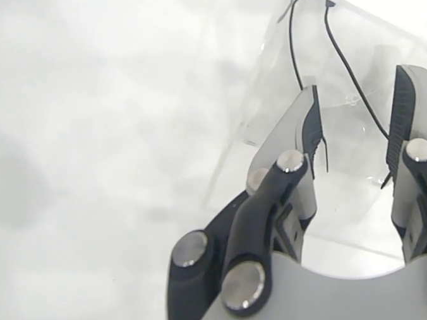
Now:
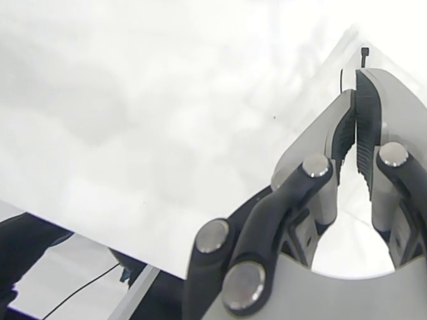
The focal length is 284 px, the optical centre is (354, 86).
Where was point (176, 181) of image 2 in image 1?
[142, 246]
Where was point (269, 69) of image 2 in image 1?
[210, 74]
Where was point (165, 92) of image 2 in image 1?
[80, 141]
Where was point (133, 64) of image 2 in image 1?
[21, 114]
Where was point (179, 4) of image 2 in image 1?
[46, 13]
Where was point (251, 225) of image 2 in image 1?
on the gripper
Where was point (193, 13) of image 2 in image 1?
[72, 21]
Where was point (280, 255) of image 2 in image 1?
on the gripper
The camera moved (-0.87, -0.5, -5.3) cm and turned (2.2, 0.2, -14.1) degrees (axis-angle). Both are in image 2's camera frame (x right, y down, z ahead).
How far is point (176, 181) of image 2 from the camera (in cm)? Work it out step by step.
Match in image 1: (142, 246)
Lens distortion: small
Without the rotation = (142, 246) rotated by (-2.2, -0.2, 14.1) degrees = (102, 203)
Parallax in x = 102 - 176 = -74 px
Pixels from centre = 102 - 354 = -252 px
Depth = (focal length * move right - pixels from centre * move ahead) / parallax = (284 * (-0.87) - (-252) * (-5.3)) / (-74) = (-247.08 - 1335.6) / (-74) = -1582.68 / (-74) = 21.4 cm
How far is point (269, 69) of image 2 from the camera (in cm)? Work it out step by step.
Match in image 1: (210, 74)
Lens distortion: small
Without the rotation = (210, 74) rotated by (-2.2, -0.2, 14.1) degrees = (215, 50)
Parallax in x = 215 - 269 = -54 px
Pixels from centre = 215 - 354 = -139 px
Depth = (focal length * move right - pixels from centre * move ahead) / parallax = (284 * (-0.87) - (-139) * (-5.3)) / (-54) = (-247.08 - 736.7) / (-54) = -983.78 / (-54) = 18.2 cm
